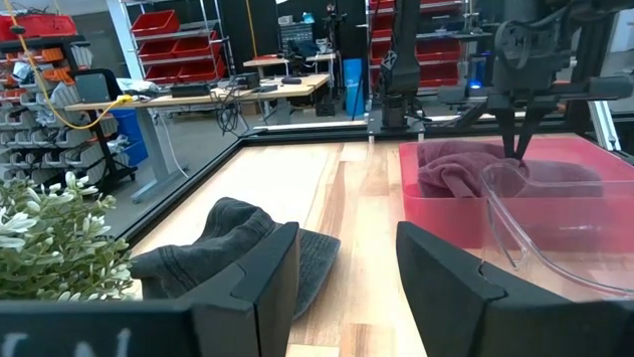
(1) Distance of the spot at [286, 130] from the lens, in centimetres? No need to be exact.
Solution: That's 81 centimetres.
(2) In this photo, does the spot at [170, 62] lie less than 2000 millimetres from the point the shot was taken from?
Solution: No
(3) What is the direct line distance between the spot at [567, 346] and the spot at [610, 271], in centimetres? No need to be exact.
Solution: About 37 centimetres, straight-line.
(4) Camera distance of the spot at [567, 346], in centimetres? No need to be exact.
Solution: Close to 4 centimetres.
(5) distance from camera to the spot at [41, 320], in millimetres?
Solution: The spot at [41, 320] sits about 35 millimetres away.
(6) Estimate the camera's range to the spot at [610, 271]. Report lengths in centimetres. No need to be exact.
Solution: The camera is 31 centimetres from the spot at [610, 271].
